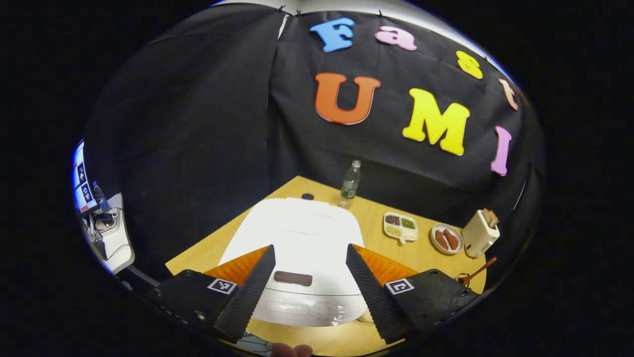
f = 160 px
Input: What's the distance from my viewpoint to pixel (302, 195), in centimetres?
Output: 70.5 centimetres
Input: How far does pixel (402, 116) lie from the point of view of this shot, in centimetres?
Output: 61.6 centimetres
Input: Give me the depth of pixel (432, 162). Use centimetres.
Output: 62.5 centimetres
